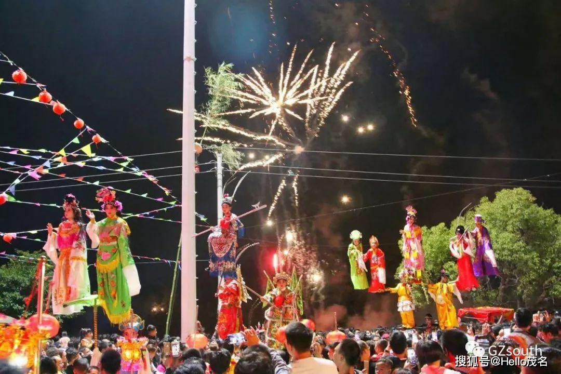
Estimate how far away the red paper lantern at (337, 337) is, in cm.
735.9
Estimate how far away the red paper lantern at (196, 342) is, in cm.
782.8
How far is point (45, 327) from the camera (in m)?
5.21
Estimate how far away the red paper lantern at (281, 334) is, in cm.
740.6
